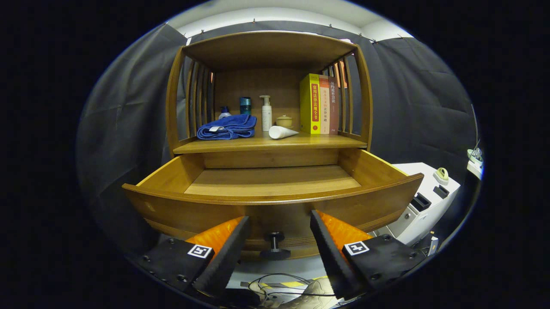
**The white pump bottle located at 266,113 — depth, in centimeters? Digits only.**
61.2

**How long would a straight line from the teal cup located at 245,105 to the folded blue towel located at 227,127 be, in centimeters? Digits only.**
24.6

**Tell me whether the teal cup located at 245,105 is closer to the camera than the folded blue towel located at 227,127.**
no

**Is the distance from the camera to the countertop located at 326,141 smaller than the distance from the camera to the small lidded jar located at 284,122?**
yes

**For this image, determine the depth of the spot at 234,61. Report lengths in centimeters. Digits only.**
41.7

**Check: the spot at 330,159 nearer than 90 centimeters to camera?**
yes

